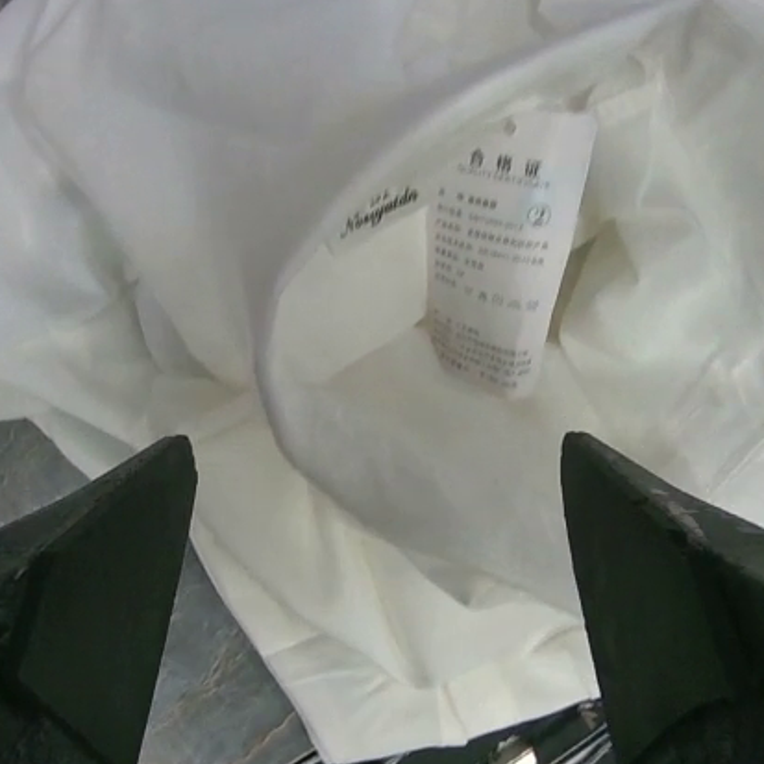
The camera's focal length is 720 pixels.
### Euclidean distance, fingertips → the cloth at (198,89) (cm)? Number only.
13.7

